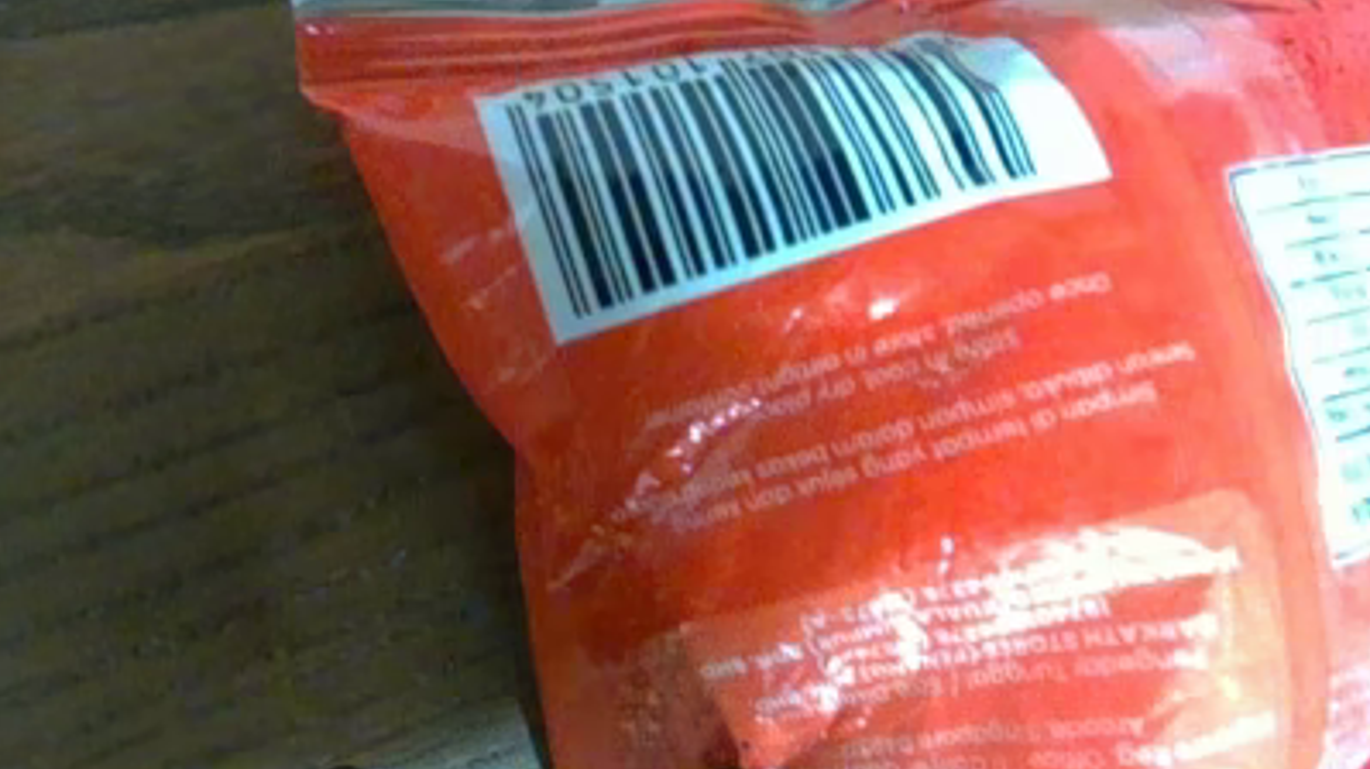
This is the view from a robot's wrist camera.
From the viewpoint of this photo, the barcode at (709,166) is 0.08 metres away.
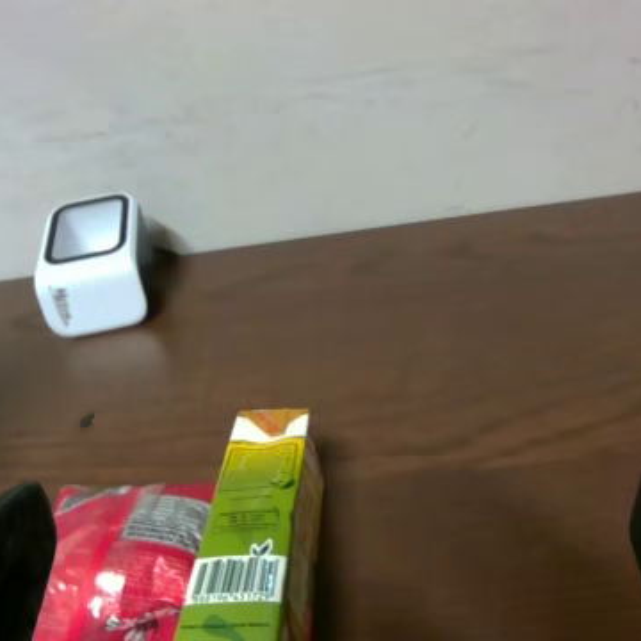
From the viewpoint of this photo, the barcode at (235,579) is 0.21 metres away.
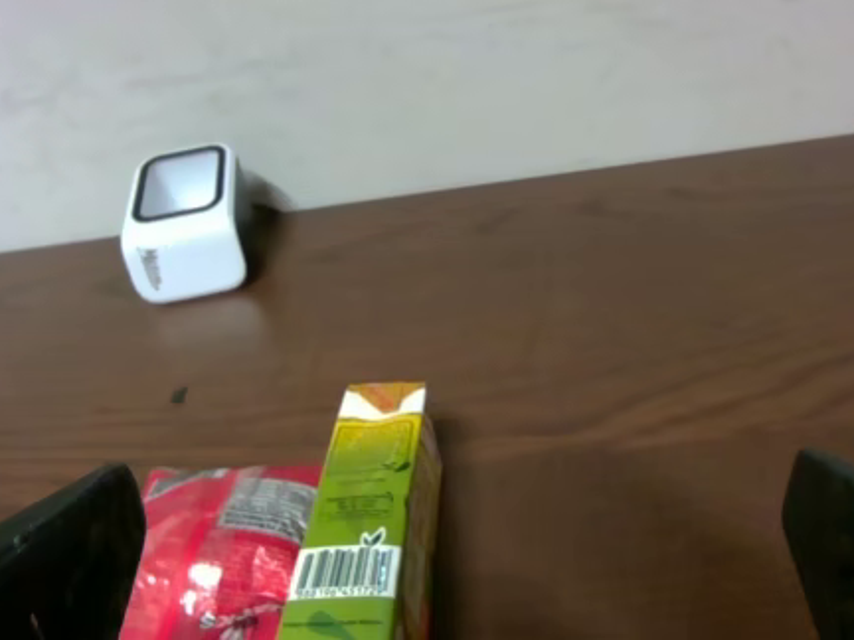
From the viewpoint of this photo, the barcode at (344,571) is 0.21 metres away.
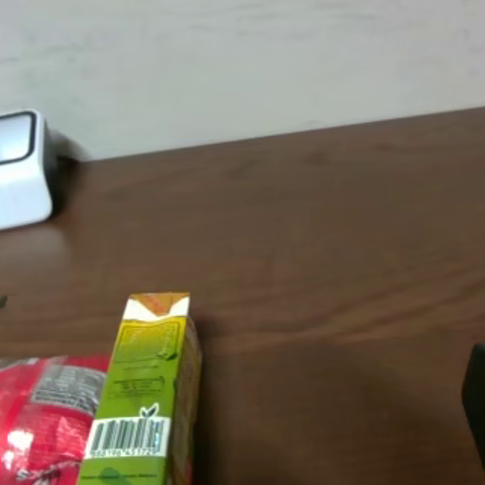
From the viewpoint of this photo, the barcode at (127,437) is 0.21 metres away.
